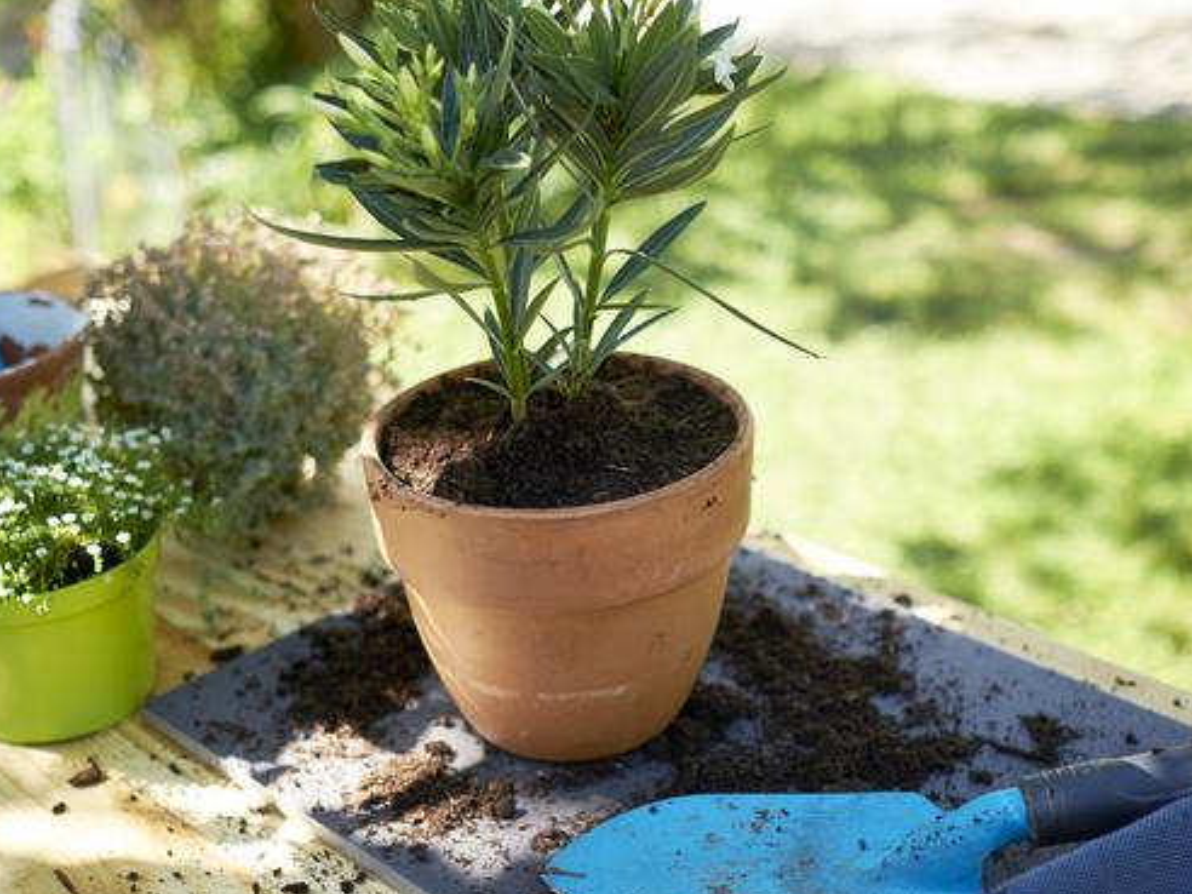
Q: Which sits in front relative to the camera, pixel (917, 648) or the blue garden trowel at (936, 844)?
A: the blue garden trowel at (936, 844)
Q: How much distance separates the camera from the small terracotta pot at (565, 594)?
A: 95.7 cm
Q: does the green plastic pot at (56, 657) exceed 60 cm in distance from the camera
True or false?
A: true
